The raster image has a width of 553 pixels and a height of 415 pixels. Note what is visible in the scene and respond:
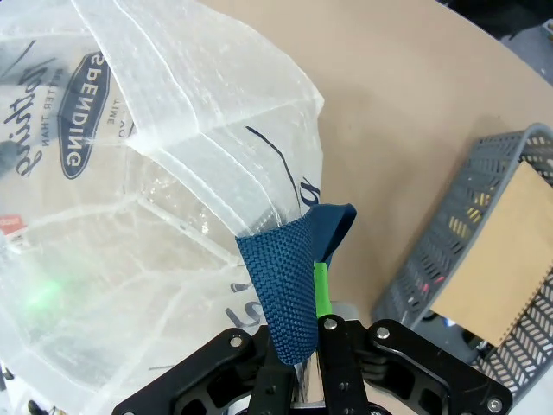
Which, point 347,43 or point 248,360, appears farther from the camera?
point 347,43

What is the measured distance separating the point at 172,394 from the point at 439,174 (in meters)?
0.36

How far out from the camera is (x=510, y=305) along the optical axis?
0.30 m

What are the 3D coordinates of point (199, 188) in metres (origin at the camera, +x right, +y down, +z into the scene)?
(-0.023, -0.007, 0.086)

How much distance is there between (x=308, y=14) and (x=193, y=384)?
0.39 metres

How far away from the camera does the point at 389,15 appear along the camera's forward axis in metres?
0.31

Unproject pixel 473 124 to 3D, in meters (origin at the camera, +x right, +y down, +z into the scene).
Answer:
(0.234, -0.108, 0.322)

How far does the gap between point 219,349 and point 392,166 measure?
0.31 m

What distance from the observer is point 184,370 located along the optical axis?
3.32 inches

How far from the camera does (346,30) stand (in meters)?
0.33

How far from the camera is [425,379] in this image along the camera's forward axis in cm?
7.6

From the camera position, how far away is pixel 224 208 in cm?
8.8

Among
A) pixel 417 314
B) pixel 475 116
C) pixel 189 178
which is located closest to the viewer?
pixel 189 178

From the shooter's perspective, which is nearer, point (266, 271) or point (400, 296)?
point (266, 271)

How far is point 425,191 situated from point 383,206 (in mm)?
55

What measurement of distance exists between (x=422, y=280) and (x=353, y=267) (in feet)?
0.35

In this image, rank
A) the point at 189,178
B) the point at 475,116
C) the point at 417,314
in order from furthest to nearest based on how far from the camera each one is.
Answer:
the point at 475,116 → the point at 417,314 → the point at 189,178

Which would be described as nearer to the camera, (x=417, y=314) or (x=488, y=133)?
(x=417, y=314)

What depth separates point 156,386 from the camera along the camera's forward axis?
77mm

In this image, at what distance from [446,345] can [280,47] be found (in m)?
0.44

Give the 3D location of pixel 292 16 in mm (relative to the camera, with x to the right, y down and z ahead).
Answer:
(14, -238, 331)

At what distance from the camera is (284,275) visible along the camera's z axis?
0.09 m

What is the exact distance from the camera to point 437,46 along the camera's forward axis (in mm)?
311
